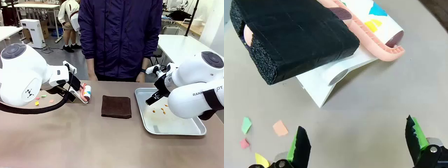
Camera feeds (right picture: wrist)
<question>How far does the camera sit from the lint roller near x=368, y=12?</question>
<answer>7.2 in</answer>
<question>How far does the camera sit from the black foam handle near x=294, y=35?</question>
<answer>4.6 in</answer>
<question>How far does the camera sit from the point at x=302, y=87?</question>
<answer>9.9 in</answer>
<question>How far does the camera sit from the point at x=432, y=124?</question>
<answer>8.4 in</answer>
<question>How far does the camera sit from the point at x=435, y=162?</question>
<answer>3.0 in</answer>
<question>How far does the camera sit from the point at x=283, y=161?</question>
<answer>3.7 in</answer>
